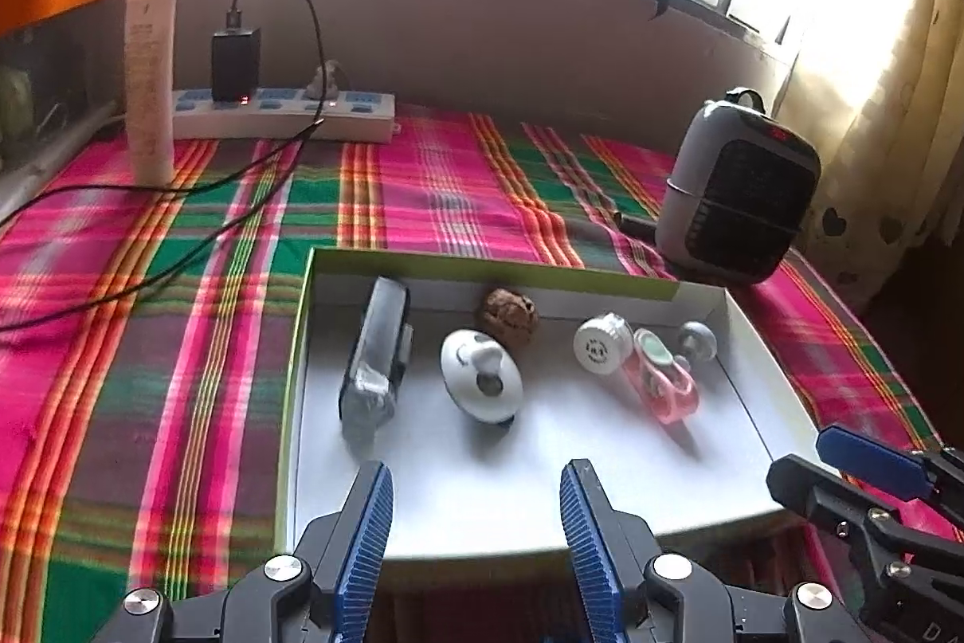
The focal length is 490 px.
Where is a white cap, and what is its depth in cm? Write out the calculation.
Position in the image: (601, 343)
Opposite edges: (576, 358), (630, 331)
Apparent size = √((630 − 576)² + (358 − 331)²) = 60 px
True size ≈ 3.0 cm
Depth = focal length × true size ÷ apparent size = 490 × 3.0 ÷ 60 = 24.5 cm
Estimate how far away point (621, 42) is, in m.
0.522
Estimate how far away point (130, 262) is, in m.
0.229
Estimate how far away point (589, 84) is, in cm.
55.4
